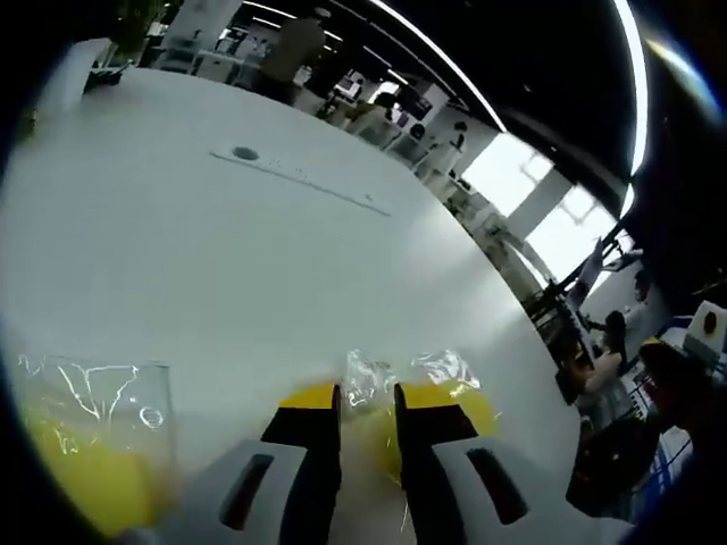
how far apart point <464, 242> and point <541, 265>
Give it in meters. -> 4.245
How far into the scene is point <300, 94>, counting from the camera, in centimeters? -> 189.4
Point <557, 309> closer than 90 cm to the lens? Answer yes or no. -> Yes
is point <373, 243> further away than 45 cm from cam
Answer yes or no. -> No
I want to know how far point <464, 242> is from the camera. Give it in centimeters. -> 62.9
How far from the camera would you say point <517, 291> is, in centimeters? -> 189.4
